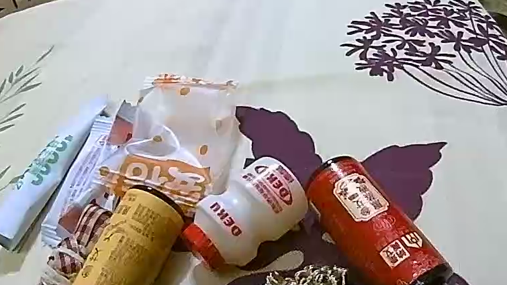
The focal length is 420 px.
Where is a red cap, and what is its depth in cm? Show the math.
Pixel: (202, 247)
Opposite edges: (185, 226), (221, 269)
Size in pixels = sqrt((221 - 185)^2 + (269 - 226)^2) = 56 px
True size: about 1.8 cm
Depth = focal length * true size / size in pixels = 420 * 1.8 / 56 = 13.5 cm
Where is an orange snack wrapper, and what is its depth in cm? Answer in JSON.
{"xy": [178, 137], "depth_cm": 16.0}
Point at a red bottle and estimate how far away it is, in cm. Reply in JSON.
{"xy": [383, 235], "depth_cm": 12.0}
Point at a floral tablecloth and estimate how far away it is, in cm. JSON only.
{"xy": [373, 64], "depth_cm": 21.0}
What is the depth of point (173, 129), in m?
0.162
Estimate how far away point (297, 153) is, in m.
0.173
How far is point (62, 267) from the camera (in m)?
0.123
